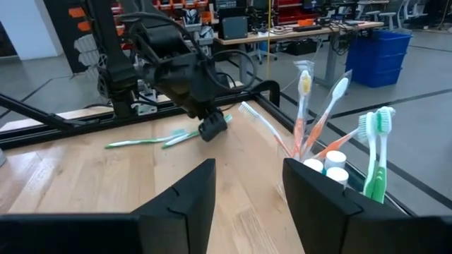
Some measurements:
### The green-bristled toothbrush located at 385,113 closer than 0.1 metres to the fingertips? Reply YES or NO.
NO

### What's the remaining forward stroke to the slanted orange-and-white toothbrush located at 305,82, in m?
about 0.192 metres

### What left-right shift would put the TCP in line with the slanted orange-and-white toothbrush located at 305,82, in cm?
8.8 centimetres right

